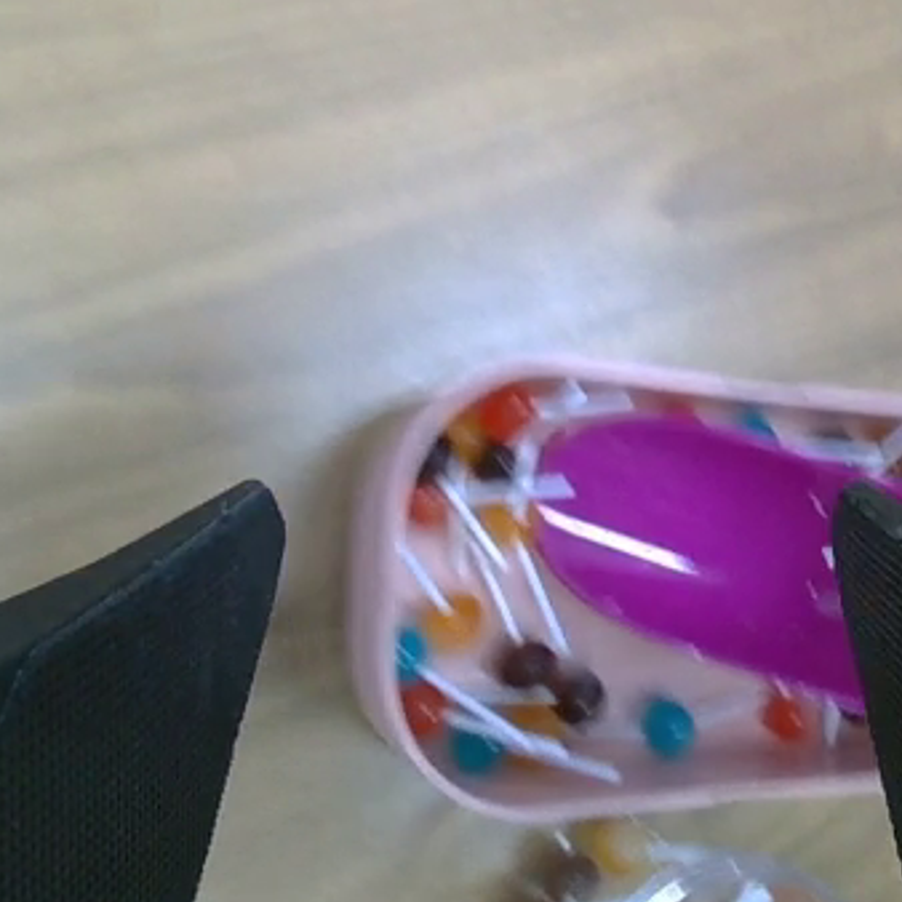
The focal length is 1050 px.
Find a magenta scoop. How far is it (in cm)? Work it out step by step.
Position in the image: (689, 535)
Endpoints: (682, 646), (746, 434)
Apparent size = √((746 − 682)² + (646 − 434)²) = 221 px
True size ≈ 5.9 cm
Distance from the camera = focal length × true size / apparent size = 1050 × 5.9 / 221 = 28.0 cm
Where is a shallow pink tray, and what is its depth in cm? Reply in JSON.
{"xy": [737, 761], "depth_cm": 29.4}
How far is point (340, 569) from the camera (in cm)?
25.7
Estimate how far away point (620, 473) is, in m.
0.274
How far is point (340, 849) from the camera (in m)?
0.249
